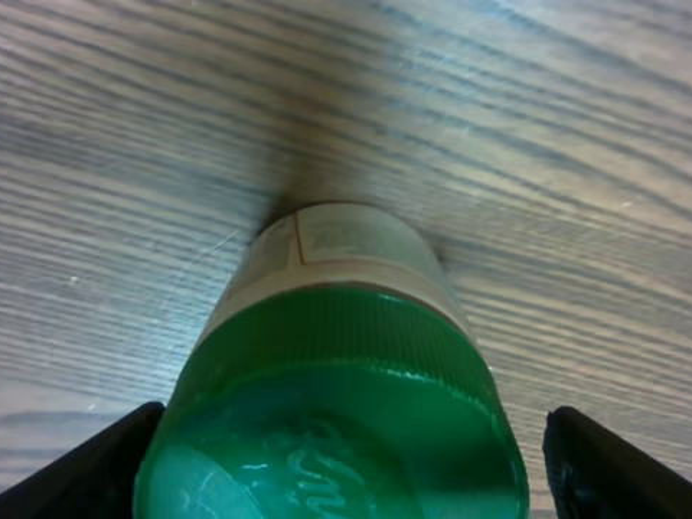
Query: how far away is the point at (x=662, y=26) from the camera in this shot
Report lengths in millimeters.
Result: Approx. 125 mm.
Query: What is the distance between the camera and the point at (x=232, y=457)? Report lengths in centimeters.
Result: Approx. 7.1 cm.
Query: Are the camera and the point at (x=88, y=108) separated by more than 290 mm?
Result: No.
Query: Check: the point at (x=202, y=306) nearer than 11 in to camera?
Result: Yes.
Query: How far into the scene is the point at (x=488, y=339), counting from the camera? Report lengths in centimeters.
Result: Approx. 16.3 cm.
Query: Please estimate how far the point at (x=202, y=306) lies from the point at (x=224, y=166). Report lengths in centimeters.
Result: Approx. 4.8 cm.
